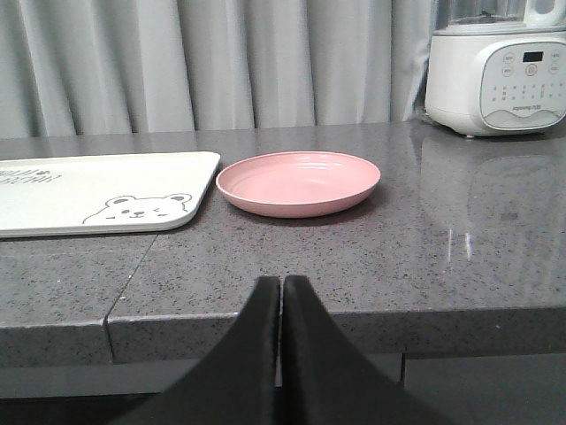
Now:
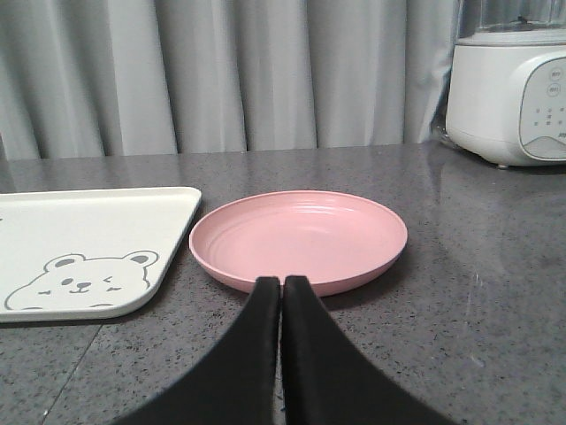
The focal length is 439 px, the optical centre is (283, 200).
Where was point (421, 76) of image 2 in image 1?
[405, 63]
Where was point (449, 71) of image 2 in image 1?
[428, 58]
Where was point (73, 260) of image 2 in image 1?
[127, 199]
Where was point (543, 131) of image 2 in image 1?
[500, 105]
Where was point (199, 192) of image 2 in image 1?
[218, 155]
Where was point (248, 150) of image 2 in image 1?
[256, 127]
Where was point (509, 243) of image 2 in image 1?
[461, 186]
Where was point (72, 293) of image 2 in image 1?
[132, 218]
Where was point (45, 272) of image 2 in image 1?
[107, 206]
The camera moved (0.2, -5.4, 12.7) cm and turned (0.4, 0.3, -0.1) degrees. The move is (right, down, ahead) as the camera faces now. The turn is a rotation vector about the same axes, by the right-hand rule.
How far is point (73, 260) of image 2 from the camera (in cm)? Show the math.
In image 1: (127, 199)
Lens distortion: small
Without the rotation = (127, 199) rotated by (-0.4, -0.3, 0.1) degrees = (124, 202)
Disparity in y = 202 - 260 = -58 px
Pixels from centre = 202 - 200 = 2 px
Depth = (focal length * move down - pixels from centre * move ahead) / disparity = (439 * (-5.4) - 2 * 12.7) / (-58) = (-2370.6 - 25.4) / (-58) = -2396 / (-58) = 41.3 cm
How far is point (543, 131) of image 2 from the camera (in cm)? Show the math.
In image 1: (500, 105)
Lens distortion: small
Without the rotation = (500, 105) rotated by (-0.4, -0.3, 0.1) degrees = (497, 109)
Disparity in x = 497 - 543 = -46 px
Pixels from centre = 497 - 283 = 214 px
Depth = (focal length * move right - pixels from centre * move ahead) / disparity = (439 * 0.2 - 214 * 12.7) / (-46) = (87.8 - 2717.8) / (-46) = -2630 / (-46) = 57.2 cm
